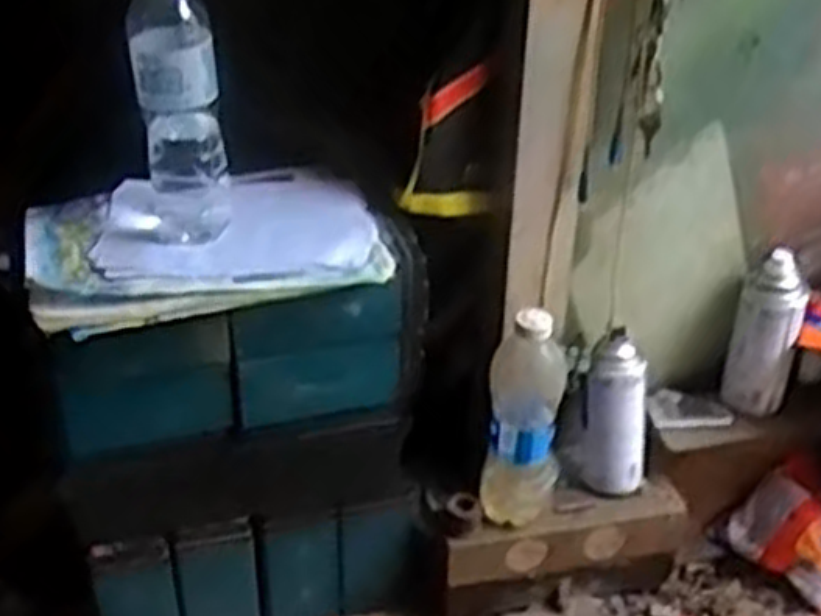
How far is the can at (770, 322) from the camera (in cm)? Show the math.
Edge pixels: (786, 247), (747, 416)
Real span ≈ 17.2 cm
Apparent span = √((786 − 747)² + (416 − 247)²) = 173 px
Focal length ≈ 1120 px
Distance = focal length × real span ÷ apparent span = 1120 × 17.2 ÷ 173 = 111.4 cm
